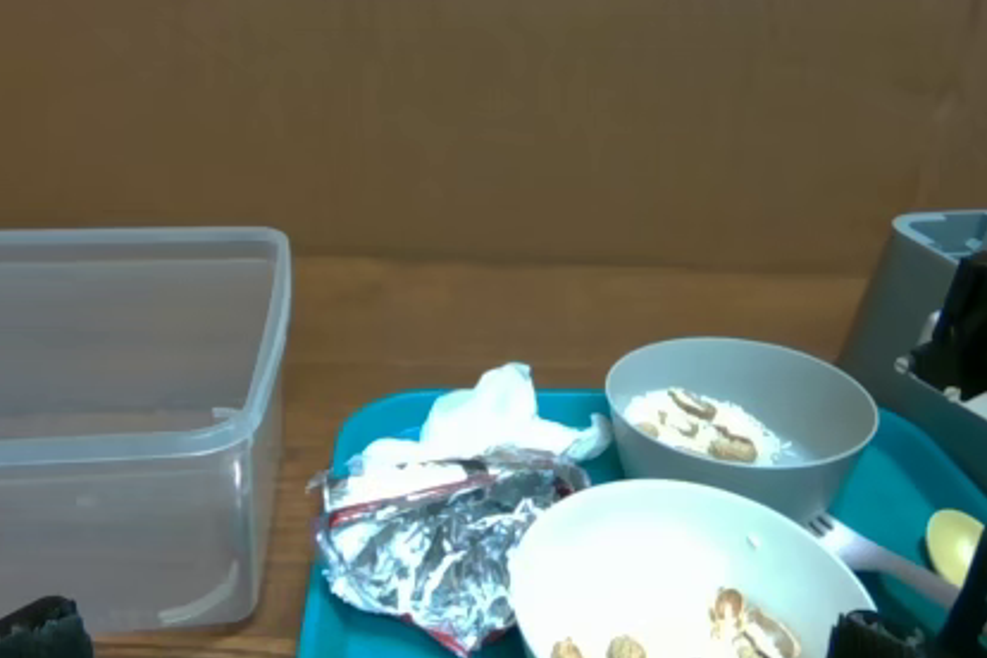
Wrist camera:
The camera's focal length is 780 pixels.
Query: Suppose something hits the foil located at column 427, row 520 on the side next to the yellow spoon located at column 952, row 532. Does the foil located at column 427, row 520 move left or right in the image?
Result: left
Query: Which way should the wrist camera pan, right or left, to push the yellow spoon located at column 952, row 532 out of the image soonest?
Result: left
